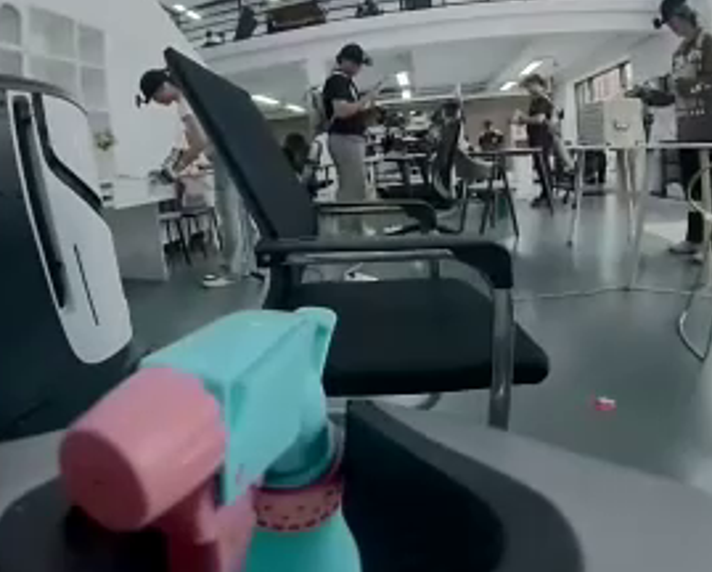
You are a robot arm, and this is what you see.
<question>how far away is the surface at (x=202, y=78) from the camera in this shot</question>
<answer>56.3 cm.</answer>
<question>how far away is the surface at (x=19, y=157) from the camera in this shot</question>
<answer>69.2 cm.</answer>
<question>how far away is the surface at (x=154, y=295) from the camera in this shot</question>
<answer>220.4 cm.</answer>
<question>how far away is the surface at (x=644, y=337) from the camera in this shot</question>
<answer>142.3 cm.</answer>
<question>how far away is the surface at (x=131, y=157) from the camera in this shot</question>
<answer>257.6 cm.</answer>
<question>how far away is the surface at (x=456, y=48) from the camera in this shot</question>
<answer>475.0 cm.</answer>
